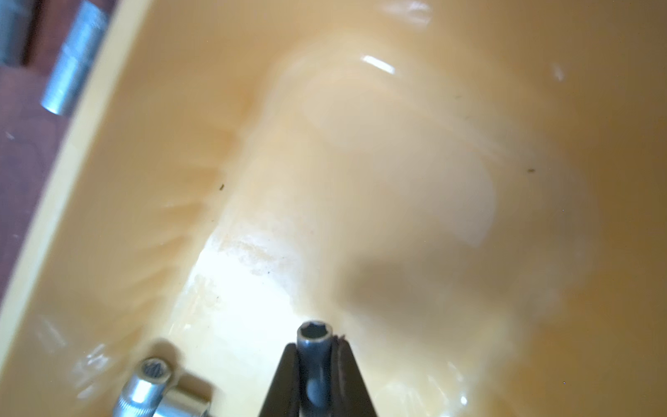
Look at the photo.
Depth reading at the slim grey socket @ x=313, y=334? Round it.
3 inches
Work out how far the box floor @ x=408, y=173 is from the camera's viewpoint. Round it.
4 inches
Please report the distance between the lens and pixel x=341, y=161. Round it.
4 inches
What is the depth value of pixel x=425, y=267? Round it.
5 inches
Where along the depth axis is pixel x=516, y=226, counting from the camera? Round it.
5 inches
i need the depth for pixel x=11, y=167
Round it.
5 inches
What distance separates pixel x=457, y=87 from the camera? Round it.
4 inches
